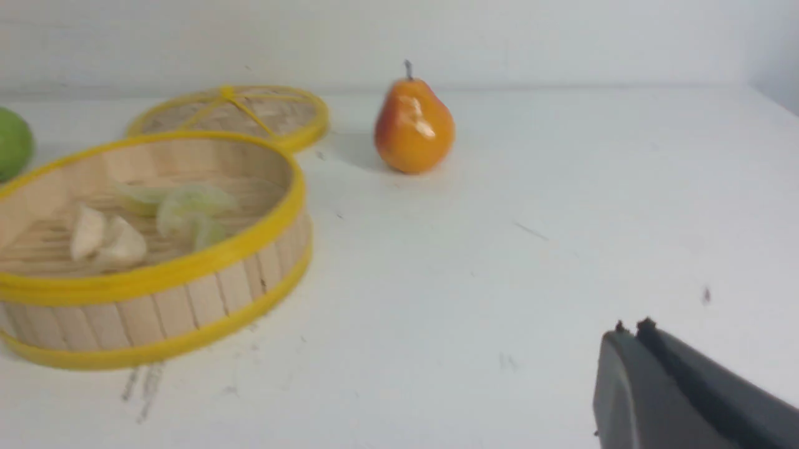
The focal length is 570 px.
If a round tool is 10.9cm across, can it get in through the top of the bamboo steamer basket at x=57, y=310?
yes
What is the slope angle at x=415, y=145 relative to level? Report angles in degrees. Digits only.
87
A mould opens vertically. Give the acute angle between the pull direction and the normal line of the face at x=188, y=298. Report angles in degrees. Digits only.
87
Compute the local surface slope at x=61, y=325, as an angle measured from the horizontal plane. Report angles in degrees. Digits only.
89
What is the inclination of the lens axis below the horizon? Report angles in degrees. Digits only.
32
